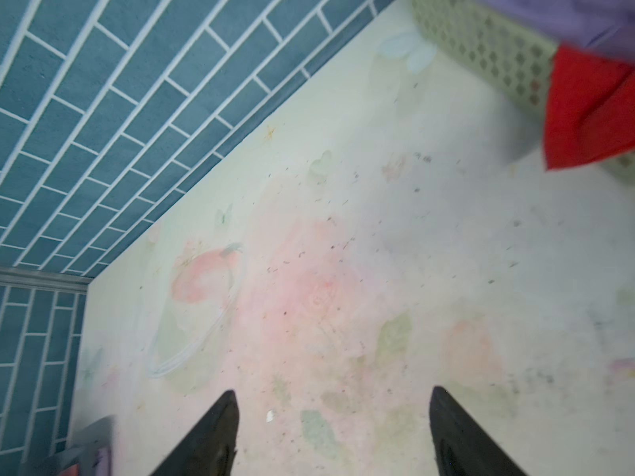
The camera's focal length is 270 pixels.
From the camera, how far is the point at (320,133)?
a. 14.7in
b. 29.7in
a
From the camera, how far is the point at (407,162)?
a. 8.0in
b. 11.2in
b
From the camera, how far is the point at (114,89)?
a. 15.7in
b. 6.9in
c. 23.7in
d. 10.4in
a
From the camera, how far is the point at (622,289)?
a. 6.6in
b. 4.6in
a
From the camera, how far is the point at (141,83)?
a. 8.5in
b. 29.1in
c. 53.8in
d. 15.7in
d
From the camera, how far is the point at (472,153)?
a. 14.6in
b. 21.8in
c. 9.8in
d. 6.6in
c
